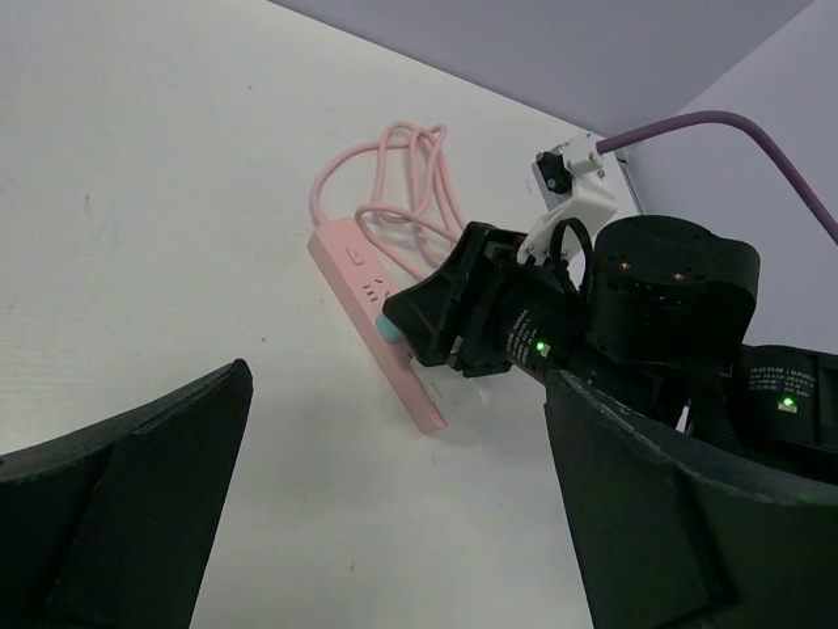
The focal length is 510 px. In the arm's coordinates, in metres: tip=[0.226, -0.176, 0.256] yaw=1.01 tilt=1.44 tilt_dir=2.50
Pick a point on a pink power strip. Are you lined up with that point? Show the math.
Pink power strip: at (354, 269)
Where the gripper would land if lowered straight down: (208, 509)
Error right in the picture ≈ 0.072 m
Error up in the picture ≈ 0.199 m
Picture right, in the arm's axes = (cos(yaw), sin(yaw)) = (cos(1.01), sin(1.01)) = (0.532, 0.847)
Picture up, in the arm's axes = (-sin(yaw), cos(yaw)) = (-0.847, 0.532)
Move = error right · picture right + error up · picture up = 0.072 · (0.532, 0.847) + 0.199 · (-0.847, 0.532) = (-0.130, 0.167) m
Target = tip + move = (0.226, -0.176) + (-0.130, 0.167) = (0.096, -0.009) m
Distance to move = √((-0.130)² + 0.167²) = 0.212 m
Lined up (within 0.02 m)? 0.212 ≥ 0.02, so no
